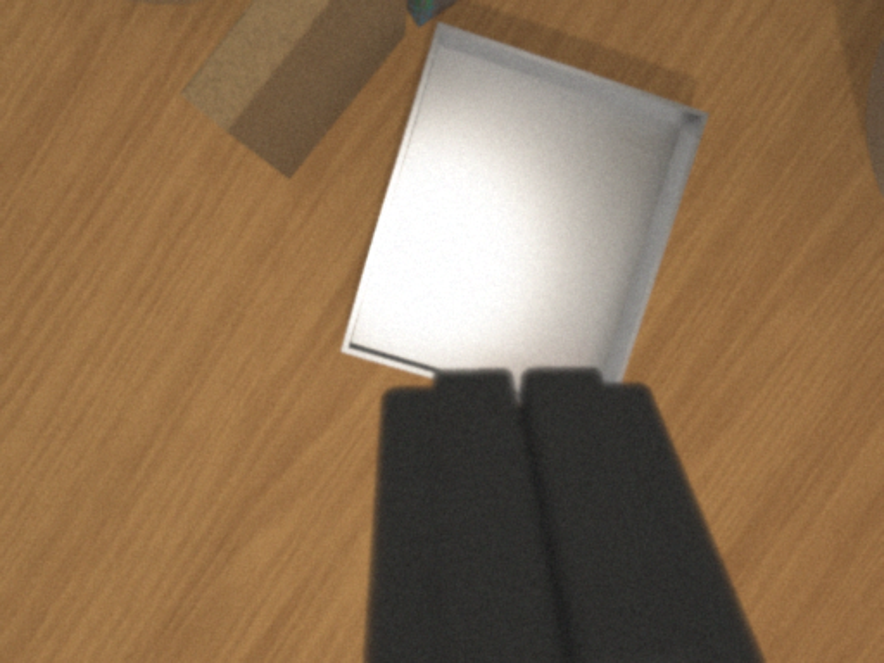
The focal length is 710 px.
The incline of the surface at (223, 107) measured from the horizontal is 1°.
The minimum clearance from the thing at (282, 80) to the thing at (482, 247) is 1 cm.
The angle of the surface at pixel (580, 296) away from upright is 90°.
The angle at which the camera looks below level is 83°.
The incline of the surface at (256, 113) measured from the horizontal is 90°.
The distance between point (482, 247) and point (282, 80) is 10 cm.
